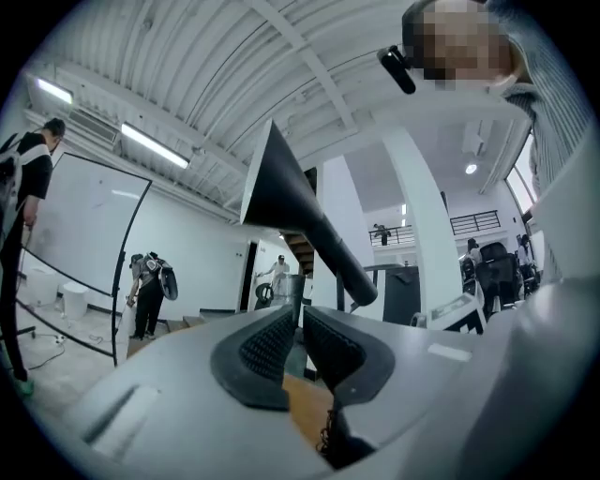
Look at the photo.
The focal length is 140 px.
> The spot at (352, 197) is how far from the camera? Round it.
2.83 m from the camera.
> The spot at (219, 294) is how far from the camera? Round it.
3.08 m from the camera.
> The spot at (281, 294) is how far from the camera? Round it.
2.50 m from the camera.
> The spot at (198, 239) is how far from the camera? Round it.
2.86 m from the camera.
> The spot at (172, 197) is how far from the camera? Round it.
2.39 m from the camera.
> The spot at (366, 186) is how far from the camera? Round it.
3.71 m from the camera.
